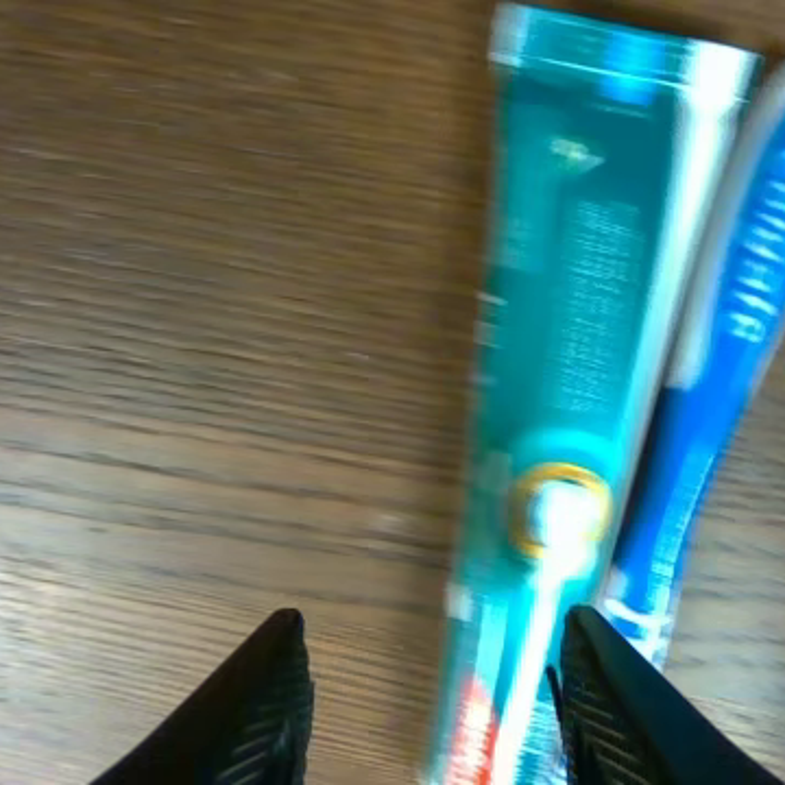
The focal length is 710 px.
(1) Suppose the blue toothbrush at 733,328 got nudged directly toward the teal toothpaste tube at 581,347. Would it move to the right or left in the image?
A: left
B: right
Solution: A
(2) Reading the scene left to right like a line of text, which comes first, the teal toothpaste tube at 581,347 or the blue toothbrush at 733,328?
A: the blue toothbrush
B: the teal toothpaste tube
Solution: B
